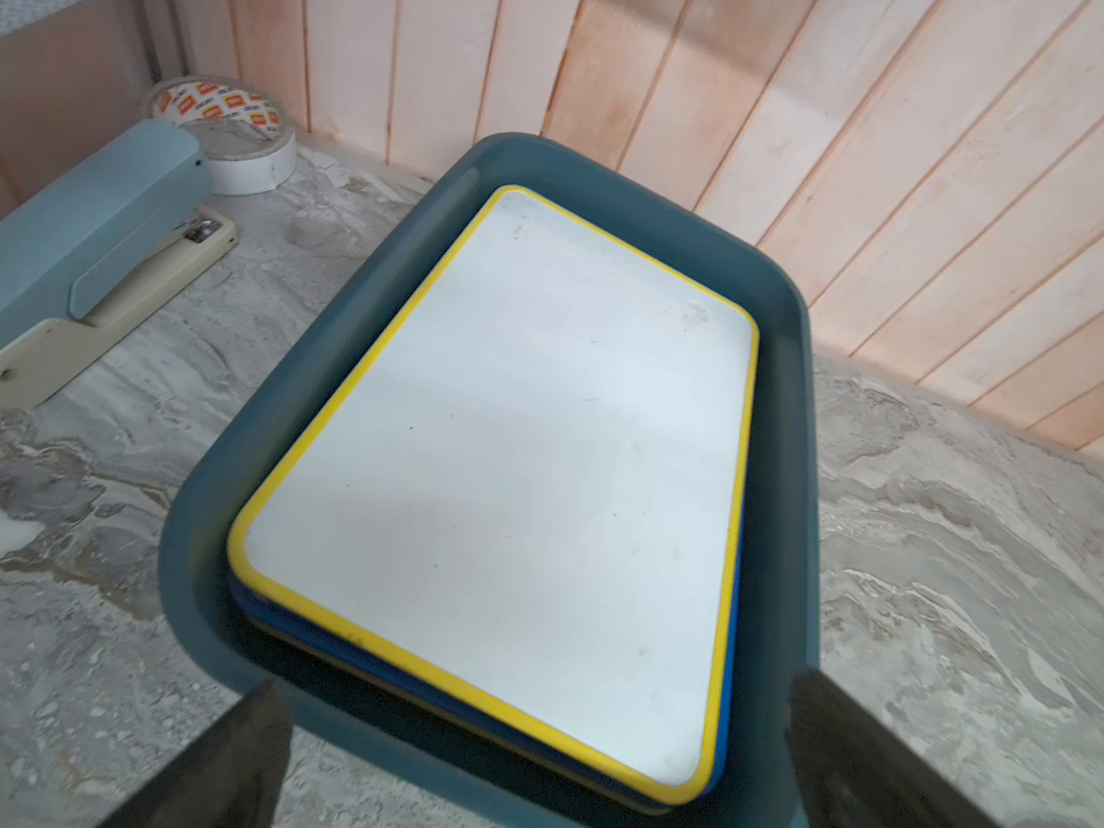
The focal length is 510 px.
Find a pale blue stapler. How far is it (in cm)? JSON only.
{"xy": [64, 265], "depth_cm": 23.0}
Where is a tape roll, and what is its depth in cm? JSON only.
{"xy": [229, 138], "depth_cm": 35.0}
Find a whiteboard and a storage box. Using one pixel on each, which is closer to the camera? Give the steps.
Whiteboard: at (502, 476), depth ≈ 24.3 cm
Storage box: at (780, 414), depth ≈ 30.2 cm
Compare the depths: 24.3 < 30.2
Answer: whiteboard
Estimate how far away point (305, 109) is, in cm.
38.7
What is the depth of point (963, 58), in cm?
31.4
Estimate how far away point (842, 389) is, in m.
0.424
